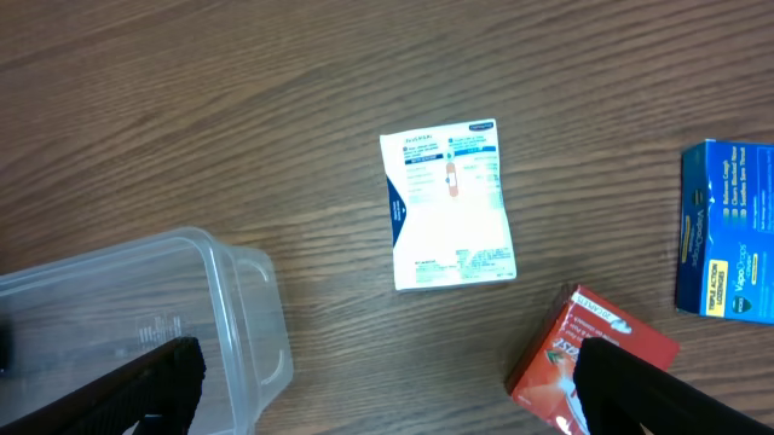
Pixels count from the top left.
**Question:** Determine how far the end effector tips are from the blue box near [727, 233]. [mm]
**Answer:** 262

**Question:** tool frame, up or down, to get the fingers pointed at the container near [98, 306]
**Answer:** down

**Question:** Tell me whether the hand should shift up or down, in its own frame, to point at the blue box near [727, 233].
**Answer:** down

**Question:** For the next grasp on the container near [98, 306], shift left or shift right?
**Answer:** left

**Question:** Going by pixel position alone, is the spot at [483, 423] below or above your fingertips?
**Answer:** below

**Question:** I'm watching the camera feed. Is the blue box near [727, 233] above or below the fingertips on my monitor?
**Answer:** above

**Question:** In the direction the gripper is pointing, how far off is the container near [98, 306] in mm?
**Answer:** 204

